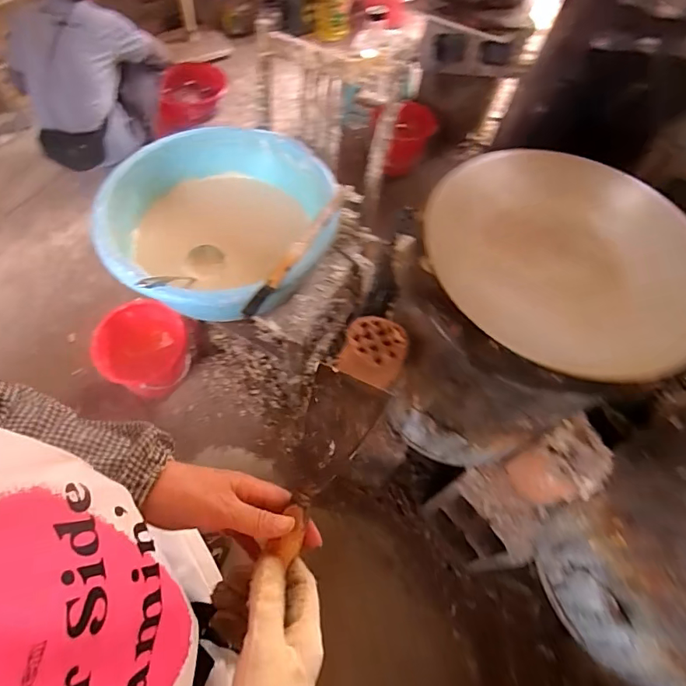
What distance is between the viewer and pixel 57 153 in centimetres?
173.1

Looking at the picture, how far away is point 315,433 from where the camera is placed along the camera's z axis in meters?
0.420

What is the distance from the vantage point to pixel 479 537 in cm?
119.6

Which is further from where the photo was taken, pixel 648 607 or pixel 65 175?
pixel 65 175

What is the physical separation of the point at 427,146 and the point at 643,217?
1420 mm

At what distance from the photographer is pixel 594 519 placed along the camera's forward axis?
0.819 metres

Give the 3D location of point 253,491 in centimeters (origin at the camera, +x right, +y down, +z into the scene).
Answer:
(-7.8, 12.5, 40.4)

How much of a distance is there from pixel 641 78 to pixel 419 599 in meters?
1.382

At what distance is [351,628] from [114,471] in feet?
3.680

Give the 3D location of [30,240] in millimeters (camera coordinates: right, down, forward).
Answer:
(-1330, -436, 1823)

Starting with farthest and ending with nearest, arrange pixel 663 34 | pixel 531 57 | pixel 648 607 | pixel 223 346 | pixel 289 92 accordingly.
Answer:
pixel 289 92 → pixel 531 57 → pixel 223 346 → pixel 663 34 → pixel 648 607

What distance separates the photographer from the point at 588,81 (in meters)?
1.115

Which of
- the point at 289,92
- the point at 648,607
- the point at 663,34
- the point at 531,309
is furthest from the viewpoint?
the point at 289,92

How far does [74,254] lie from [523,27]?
1.903 metres

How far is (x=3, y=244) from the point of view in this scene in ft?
5.952

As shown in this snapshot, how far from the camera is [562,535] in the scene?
89.8 centimetres

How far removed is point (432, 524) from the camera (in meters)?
1.394

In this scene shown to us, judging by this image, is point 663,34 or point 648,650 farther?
point 663,34

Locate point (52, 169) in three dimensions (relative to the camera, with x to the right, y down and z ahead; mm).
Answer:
(-1320, -790, 1927)

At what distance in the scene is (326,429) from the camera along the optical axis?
420 millimetres

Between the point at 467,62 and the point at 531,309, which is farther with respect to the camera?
the point at 467,62

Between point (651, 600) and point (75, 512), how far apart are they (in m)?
0.754

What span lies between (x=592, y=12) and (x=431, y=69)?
0.986 m
